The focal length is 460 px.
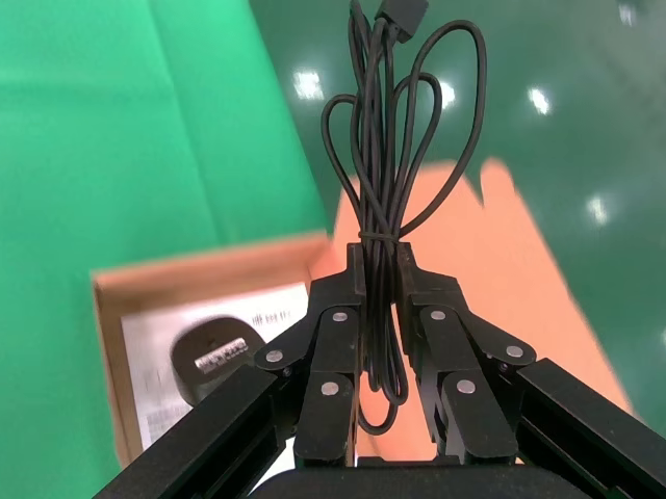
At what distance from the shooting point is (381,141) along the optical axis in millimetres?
144

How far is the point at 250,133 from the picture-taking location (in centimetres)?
47.0

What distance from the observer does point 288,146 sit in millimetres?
482

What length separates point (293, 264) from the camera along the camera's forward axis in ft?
1.240

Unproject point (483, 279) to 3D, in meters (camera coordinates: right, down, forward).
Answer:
(0.135, 0.027, 0.400)

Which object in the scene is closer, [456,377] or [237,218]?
[456,377]

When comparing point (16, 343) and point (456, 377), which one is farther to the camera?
point (16, 343)

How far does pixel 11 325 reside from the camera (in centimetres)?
31.1

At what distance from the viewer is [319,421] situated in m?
0.080

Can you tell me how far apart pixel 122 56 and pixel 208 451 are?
47.6cm

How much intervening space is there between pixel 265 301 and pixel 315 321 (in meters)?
0.262

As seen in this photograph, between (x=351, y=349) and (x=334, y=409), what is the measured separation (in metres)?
0.019

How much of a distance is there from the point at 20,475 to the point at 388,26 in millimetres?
321

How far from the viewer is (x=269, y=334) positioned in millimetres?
357

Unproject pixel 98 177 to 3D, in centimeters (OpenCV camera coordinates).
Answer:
(-19.5, -6.0, 38.5)

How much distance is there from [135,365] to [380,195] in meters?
0.251

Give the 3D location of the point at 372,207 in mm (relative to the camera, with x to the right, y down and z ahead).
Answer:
(13, -13, 145)

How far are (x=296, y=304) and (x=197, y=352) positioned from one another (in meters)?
0.091

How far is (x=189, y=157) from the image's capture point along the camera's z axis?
1.414 feet

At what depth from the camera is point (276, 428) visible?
9.6 cm

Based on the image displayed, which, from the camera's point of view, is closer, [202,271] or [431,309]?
[431,309]
